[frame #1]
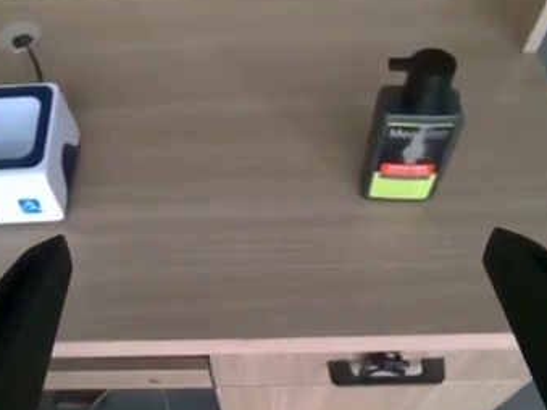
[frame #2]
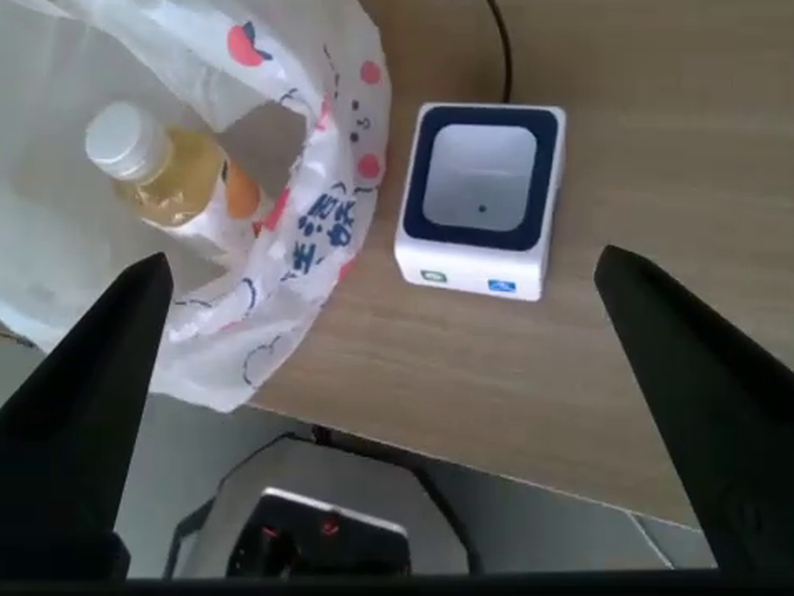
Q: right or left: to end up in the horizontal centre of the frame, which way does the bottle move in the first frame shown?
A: left
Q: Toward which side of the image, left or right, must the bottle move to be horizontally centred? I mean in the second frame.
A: right
